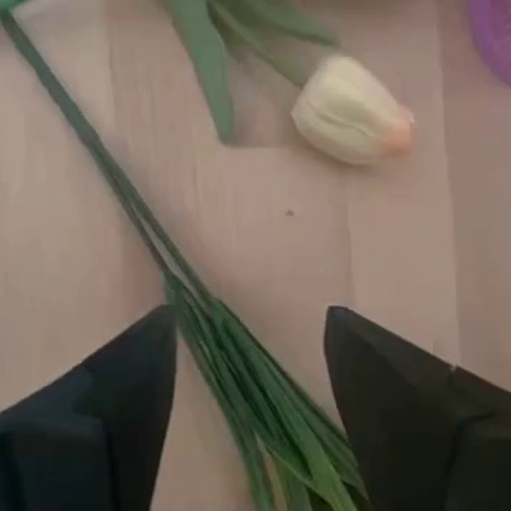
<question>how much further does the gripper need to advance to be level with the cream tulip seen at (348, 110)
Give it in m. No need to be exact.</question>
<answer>Looks like 0.08 metres.</answer>
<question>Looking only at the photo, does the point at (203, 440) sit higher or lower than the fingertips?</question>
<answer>In the photo, the point at (203, 440) appears lower than the fingertips.</answer>
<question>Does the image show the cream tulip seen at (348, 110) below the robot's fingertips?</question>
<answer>No.</answer>
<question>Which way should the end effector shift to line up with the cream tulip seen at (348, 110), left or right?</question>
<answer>Looks like right.</answer>
